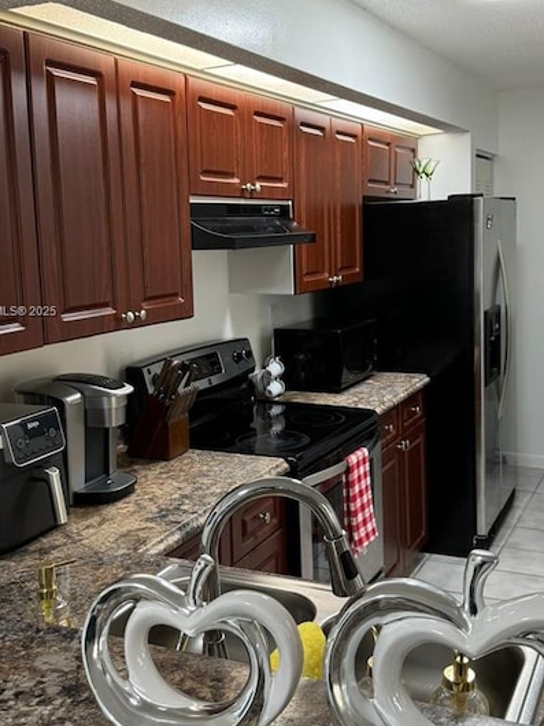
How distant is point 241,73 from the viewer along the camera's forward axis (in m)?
2.85

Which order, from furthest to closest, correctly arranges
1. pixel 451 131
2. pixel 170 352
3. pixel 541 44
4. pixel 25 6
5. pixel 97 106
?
pixel 451 131 > pixel 541 44 > pixel 170 352 > pixel 97 106 > pixel 25 6

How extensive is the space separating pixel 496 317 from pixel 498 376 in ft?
1.08

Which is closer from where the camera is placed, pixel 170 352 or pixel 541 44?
pixel 170 352

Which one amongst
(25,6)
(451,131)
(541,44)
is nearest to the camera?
(25,6)

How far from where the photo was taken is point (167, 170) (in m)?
2.56

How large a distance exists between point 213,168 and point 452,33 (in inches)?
59.3

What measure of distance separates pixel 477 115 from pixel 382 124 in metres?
0.84

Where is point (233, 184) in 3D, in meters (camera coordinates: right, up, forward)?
(-0.14, 0.65, 2.96)

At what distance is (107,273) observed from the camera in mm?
2328

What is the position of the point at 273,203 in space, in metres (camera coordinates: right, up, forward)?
(0.01, 0.64, 3.25)

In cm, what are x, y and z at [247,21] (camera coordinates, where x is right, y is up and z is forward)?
(-7, 102, 239)

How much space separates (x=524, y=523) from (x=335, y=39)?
9.53ft

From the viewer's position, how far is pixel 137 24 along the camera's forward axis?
2.02 m

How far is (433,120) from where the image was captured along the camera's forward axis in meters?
4.07

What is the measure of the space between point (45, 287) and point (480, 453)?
104 inches

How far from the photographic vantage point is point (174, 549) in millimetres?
2144

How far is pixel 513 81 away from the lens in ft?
16.0

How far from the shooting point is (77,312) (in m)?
2.24

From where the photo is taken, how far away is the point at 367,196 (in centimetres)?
418

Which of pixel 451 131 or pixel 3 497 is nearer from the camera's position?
pixel 3 497

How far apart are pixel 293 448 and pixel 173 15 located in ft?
4.77

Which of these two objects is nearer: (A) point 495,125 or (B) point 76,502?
(B) point 76,502
